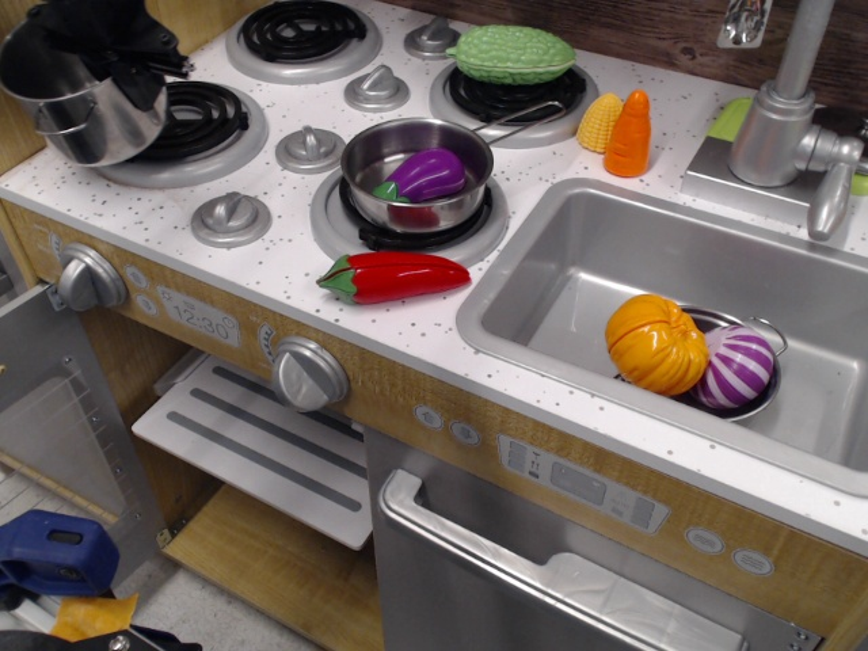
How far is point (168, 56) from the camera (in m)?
0.485
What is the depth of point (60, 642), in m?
0.261
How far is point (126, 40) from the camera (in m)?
0.480
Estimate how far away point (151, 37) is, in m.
0.478
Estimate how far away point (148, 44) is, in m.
0.476
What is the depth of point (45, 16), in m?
0.495
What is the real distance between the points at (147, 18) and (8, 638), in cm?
35.9
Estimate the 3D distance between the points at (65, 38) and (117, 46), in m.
0.056
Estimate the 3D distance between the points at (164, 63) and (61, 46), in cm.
7.8
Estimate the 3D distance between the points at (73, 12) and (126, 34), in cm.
3.0
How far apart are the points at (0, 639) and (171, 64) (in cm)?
34.4
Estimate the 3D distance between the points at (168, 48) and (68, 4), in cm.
5.6
